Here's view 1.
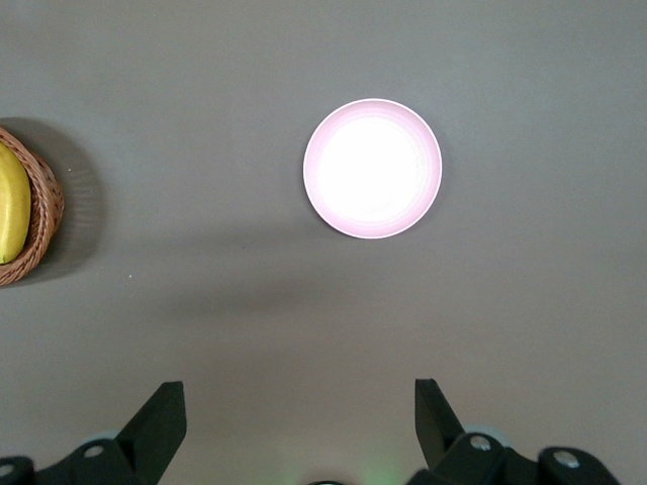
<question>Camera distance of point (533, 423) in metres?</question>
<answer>0.646 meters</answer>
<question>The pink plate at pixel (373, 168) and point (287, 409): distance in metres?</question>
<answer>0.420 meters</answer>
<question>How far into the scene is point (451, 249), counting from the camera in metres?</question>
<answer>0.596 meters</answer>
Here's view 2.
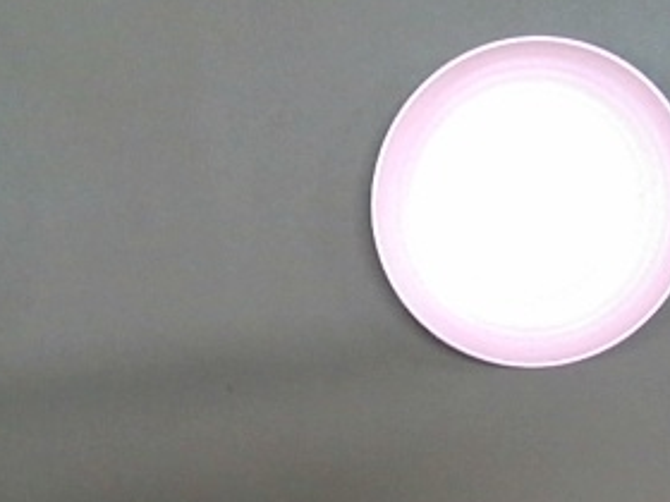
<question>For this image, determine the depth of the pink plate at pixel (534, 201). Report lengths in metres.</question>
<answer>0.571 meters</answer>
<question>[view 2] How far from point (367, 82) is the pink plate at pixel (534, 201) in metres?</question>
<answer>0.127 meters</answer>
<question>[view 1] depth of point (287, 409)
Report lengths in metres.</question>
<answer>0.654 meters</answer>
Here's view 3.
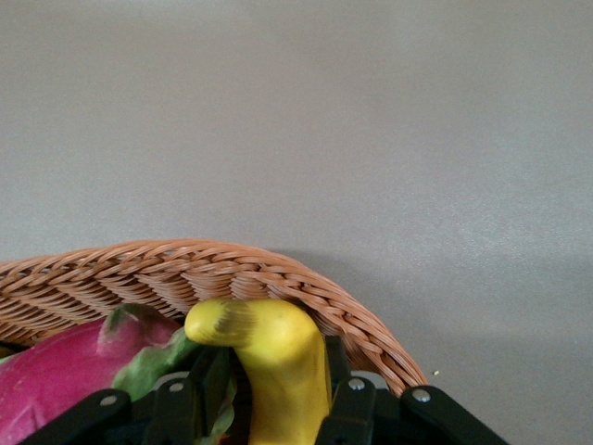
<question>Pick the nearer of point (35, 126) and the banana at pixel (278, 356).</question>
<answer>The banana at pixel (278, 356)</answer>
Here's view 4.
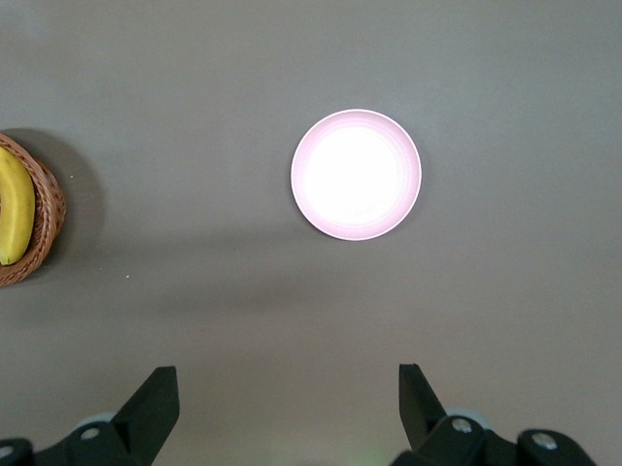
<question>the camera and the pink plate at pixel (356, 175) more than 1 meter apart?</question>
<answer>Nope</answer>
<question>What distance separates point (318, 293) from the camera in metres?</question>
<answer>0.623 meters</answer>
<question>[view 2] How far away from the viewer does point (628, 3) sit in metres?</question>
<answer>0.568 meters</answer>
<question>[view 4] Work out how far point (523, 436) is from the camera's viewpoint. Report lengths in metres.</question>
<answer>0.099 meters</answer>
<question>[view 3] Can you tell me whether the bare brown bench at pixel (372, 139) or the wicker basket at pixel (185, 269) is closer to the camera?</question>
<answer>The wicker basket</answer>
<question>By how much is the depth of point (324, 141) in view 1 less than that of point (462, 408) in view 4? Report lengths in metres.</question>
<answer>0.087 meters</answer>
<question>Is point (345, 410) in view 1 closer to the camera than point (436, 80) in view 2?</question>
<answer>Nope</answer>
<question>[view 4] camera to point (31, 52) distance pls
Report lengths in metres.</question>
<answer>0.577 meters</answer>
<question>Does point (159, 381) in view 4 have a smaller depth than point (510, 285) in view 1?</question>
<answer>Yep</answer>
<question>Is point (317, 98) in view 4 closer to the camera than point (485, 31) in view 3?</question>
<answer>Nope</answer>
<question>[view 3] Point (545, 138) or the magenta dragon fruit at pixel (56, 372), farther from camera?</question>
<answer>Point (545, 138)</answer>
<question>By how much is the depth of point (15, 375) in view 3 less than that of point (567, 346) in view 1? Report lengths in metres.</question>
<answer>0.475 meters</answer>
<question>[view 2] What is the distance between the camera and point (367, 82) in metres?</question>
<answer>0.591 meters</answer>
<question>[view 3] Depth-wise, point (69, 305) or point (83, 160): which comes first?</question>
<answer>Point (69, 305)</answer>
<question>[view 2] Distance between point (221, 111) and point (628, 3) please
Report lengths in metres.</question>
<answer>0.257 meters</answer>
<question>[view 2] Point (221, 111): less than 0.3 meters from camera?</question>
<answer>Nope</answer>
